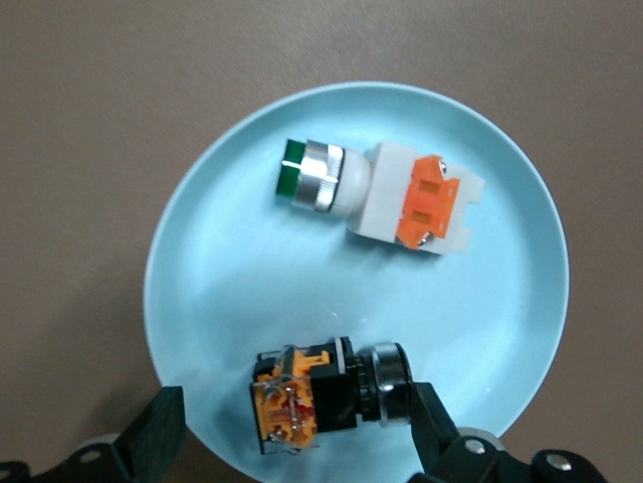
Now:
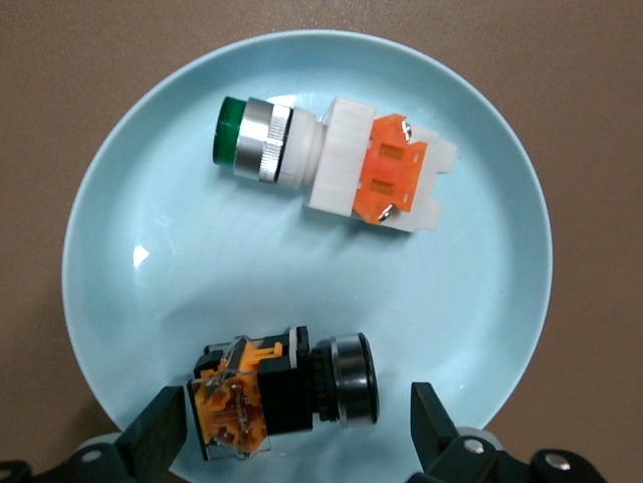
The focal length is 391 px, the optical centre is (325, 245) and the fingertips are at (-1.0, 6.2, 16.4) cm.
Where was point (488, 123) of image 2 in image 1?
[511, 158]
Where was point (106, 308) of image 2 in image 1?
[176, 319]
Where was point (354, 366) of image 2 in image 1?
[394, 373]
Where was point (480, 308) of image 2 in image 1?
[503, 321]
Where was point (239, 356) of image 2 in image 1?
[291, 363]
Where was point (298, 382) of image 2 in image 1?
[345, 386]
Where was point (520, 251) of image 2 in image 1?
[540, 270]
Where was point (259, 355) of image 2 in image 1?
[309, 362]
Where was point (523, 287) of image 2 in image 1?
[542, 304]
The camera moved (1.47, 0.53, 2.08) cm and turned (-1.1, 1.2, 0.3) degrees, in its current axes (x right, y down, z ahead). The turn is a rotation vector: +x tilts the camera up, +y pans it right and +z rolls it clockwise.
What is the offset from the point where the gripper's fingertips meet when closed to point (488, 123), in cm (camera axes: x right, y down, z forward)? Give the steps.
Same point in image 1: (511, 158)
Lens distortion: small
Corrected for the turn = (511, 158) rotated by (1.1, -1.2, -0.3) degrees = (501, 150)
Shift in y = 150 − 123 = 27 px
Pixels from centre = 150 − 245 = -95 px
Depth = (focal length × move down − pixels from centre × move ahead) / shift = (391 × 0.53 − (-95) × 2.08) / 27 = (207.23 − (-197.6)) / 27 = 404.83 / 27 = 15.0 cm
Right of the camera = (x − centre x) × depth / focal length = (488 − 325) × 15.0 / 391 = 6.3 cm
Down from the camera = (y − centre y) × depth / focal length = (123 − 245) × 15.0 / 391 = -4.7 cm
Offset = (right, down, depth) − fingertips = (6.3, -4.7, 15.0) − (-1.0, 6.2, 16.4) = (7.3, -10.9, -1.4) cm
Between the fingers? no
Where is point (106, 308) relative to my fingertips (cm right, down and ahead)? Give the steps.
Same point in image 1: (176, 319)
Lens distortion: small
Corrected for the turn = (176, 319) rotated by (1.1, -1.2, -0.3) degrees = (167, 313)
Shift in x = 167 − 106 = 61 px
Pixels from centre = 167 − 325 = -158 px
Depth = (focal length × move right − pixels from centre × move ahead) / shift = (391 × 1.47 − (-158) × 2.08) / 61 = (574.77 − (-328.64)) / 61 = 903.41 / 61 = 14.8 cm
Right of the camera = (x − centre x) × depth / focal length = (106 − 325) × 14.8 / 391 = -8.3 cm
Down from the camera = (y − centre y) × depth / focal length = (308 − 245) × 14.8 / 391 = 2.4 cm
Offset = (right, down, depth) − fingertips = (-8.3, 2.4, 14.8) − (-1.0, 6.2, 16.4) = (-7.3, -3.8, -1.6) cm
Between the fingers? no
